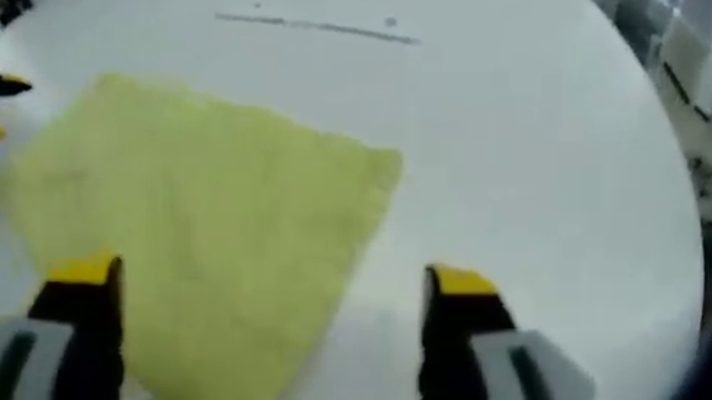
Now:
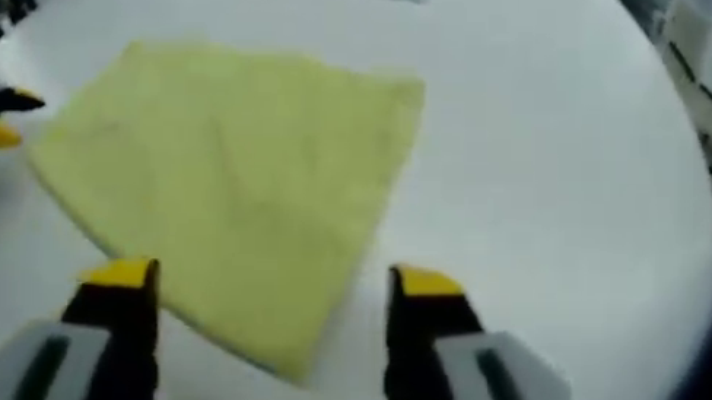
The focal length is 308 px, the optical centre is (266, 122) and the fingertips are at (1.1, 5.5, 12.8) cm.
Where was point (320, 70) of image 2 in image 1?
[287, 131]
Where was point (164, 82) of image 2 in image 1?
[130, 127]
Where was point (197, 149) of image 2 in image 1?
[155, 212]
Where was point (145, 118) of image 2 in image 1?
[108, 166]
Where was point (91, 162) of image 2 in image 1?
[56, 204]
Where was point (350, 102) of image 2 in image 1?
[316, 175]
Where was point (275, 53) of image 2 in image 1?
[245, 103]
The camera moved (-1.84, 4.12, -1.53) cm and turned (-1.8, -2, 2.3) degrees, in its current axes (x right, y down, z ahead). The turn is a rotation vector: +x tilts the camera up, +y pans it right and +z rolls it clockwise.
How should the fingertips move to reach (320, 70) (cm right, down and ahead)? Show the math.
Same point in image 1: (287, 131)
Lens distortion: small
Corrected for the turn = (287, 131) rotated by (1.8, 2, -2.3) degrees = (298, 120)
Parallax in y = 120 - 70 = 50 px
Pixels from centre = 120 - 122 = -2 px
Depth = (focal length * move down - pixels from centre * move ahead) / parallax = (308 * 4.12 - (-2) * (-1.53)) / 50 = (1268.96 - 3.06) / 50 = 1265.9 / 50 = 25.3 cm
Right of the camera = (x - centre x) * depth / focal length = (320 - 266) * 25.3 / 308 = 4.4 cm
Down from the camera = (y - centre y) * depth / focal length = (70 - 122) * 25.3 / 308 = -4.3 cm
Offset = (right, down, depth) - fingertips = (4.4, -4.3, 25.3) - (1.1, 5.5, 12.8) = (3.3, -9.8, 12.5) cm
Between the fingers? no
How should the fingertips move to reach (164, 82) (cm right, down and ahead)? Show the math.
Same point in image 1: (130, 127)
Lens distortion: too large to triangulate
Estimated depth ≈ 30.6 cm
Right of the camera ≈ -10.7 cm
Down from the camera ≈ -4.2 cm
Offset = (right, down, depth) - fingertips = (-10.7, -4.2, 30.6) - (1.1, 5.5, 12.8) = (-11.8, -9.7, 17.8) cm
Between the fingers? no
